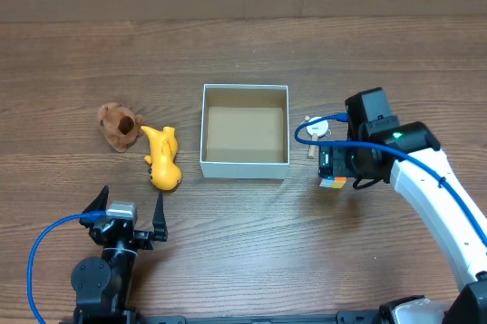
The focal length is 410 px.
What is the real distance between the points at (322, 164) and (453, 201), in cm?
29.1
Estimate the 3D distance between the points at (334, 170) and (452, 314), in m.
0.32
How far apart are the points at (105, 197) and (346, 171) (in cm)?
43.9
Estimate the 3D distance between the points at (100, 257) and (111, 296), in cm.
6.7
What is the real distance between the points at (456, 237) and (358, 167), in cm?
24.6
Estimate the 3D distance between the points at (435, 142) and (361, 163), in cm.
14.0
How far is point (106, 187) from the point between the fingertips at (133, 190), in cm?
4.8
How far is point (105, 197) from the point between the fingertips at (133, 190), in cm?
5.2
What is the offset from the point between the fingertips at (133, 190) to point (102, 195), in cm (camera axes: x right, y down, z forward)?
-4.8, 0.8, -2.6
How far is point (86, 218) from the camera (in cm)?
69.7
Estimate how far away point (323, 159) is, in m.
0.75
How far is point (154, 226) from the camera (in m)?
0.72
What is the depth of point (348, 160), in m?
0.72
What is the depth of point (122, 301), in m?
0.66
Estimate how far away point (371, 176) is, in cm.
73.2
